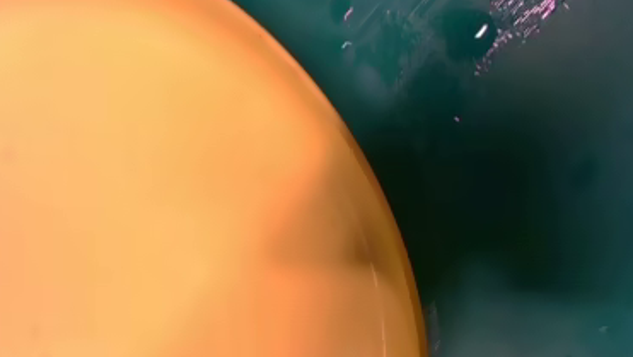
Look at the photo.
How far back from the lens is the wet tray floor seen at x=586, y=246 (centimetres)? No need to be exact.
11 centimetres
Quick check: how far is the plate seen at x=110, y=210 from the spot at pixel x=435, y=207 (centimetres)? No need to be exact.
8 centimetres
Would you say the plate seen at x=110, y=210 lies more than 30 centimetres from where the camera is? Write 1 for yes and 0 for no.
0
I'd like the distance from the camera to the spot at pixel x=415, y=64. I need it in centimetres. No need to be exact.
12 centimetres
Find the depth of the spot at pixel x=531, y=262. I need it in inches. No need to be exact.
5 inches
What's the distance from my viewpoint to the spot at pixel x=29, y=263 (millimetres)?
151 millimetres
